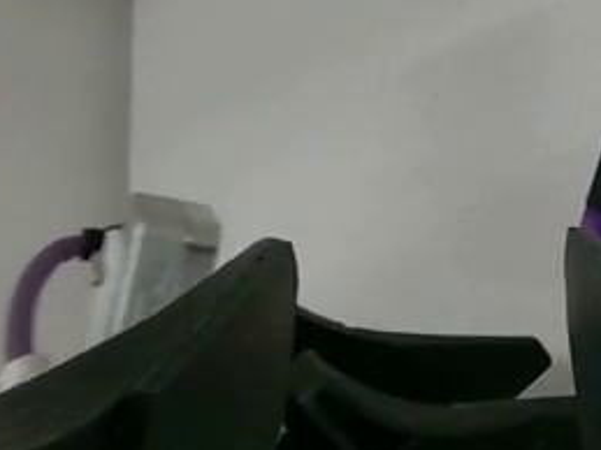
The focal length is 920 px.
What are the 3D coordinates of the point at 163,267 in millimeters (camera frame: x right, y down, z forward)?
(-36, 11, 262)

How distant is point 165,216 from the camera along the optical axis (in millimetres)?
264

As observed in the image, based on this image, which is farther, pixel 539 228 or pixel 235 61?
pixel 235 61

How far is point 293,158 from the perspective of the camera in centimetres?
60.2

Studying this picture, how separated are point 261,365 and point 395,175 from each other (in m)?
0.382

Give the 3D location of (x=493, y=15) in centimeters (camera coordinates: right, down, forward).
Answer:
(9.3, -10.2, 43.5)

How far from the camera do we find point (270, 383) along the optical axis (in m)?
0.133

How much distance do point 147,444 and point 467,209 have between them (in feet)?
1.229

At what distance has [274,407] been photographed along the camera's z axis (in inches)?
5.36

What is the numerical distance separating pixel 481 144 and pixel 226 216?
0.284 metres

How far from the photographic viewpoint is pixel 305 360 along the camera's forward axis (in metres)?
0.259

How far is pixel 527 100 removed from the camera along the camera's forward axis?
412 mm

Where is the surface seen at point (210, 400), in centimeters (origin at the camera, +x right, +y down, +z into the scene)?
(-0.9, 1.9, 10.5)

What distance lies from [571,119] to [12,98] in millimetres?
623

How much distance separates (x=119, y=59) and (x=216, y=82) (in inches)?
9.98

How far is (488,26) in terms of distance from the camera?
438mm

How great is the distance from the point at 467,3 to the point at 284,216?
0.690ft

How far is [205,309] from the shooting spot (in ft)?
0.374

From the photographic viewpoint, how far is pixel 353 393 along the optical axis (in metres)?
0.257
